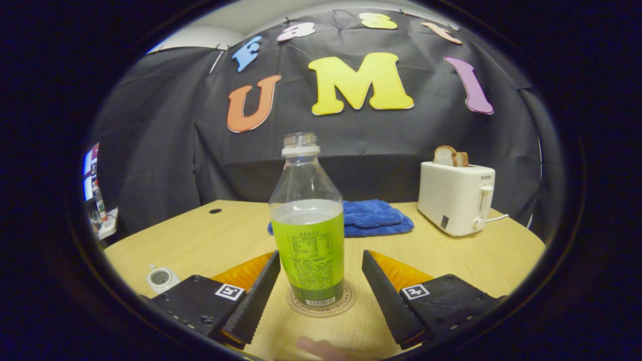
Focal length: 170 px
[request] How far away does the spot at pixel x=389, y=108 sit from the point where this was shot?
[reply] 44.3 centimeters.
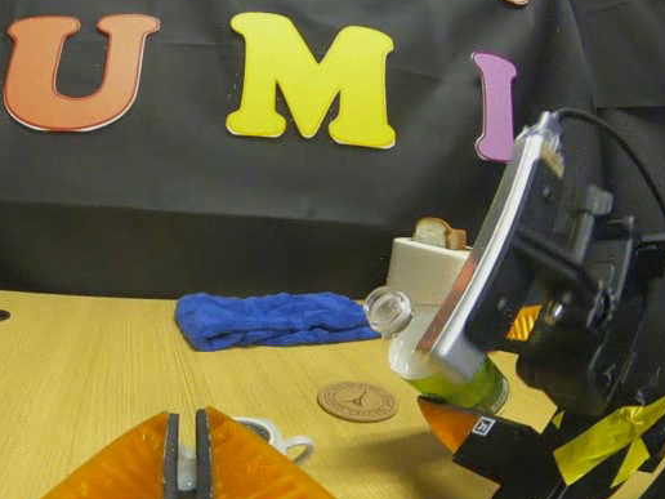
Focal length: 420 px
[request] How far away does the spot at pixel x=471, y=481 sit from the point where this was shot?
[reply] 28.6 centimeters.
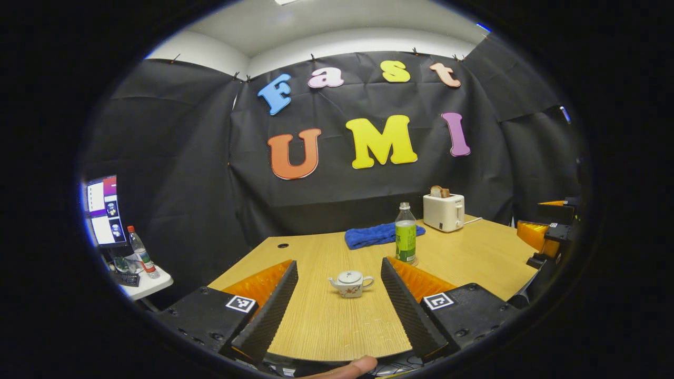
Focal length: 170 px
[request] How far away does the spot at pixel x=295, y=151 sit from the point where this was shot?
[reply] 84.7 centimeters.
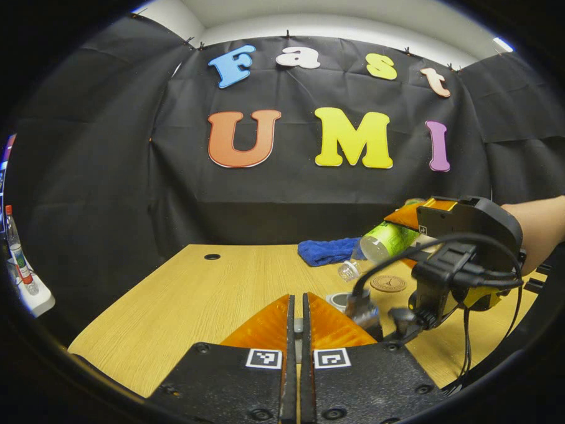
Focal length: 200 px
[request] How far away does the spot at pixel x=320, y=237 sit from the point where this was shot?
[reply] 74.6 centimeters.
